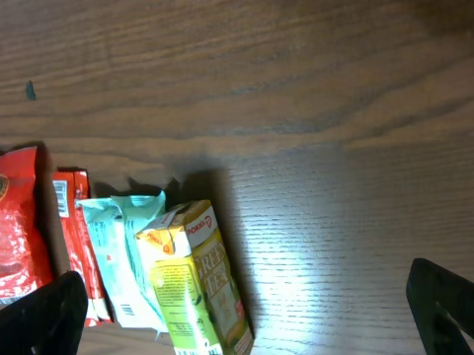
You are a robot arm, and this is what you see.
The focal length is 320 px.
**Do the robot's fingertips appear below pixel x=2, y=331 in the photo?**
No.

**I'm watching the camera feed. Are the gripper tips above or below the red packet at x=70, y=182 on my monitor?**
The gripper tips appear below the red packet at x=70, y=182 in the image.

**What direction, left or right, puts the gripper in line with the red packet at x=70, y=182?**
Left, no doubt.

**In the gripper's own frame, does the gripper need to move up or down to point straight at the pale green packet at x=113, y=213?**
Go down.

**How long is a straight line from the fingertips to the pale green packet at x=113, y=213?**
Close to 0.190 m.

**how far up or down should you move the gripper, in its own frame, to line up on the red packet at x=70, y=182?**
You'd move 0.051 m down.

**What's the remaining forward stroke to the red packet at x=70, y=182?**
About 0.180 m, forward only.

